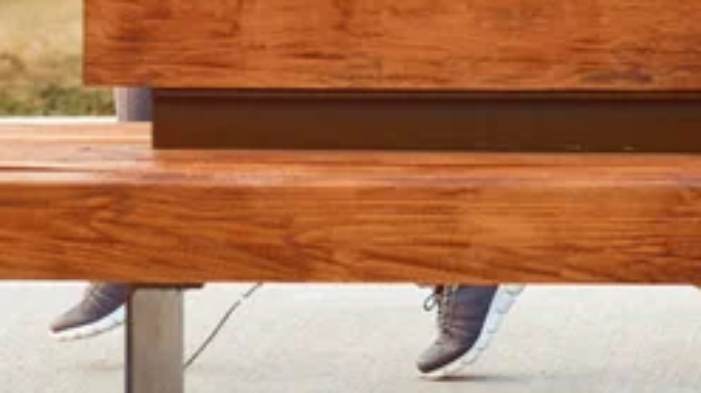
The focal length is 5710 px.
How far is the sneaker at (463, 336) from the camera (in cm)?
824.1
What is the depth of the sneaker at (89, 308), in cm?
844.0
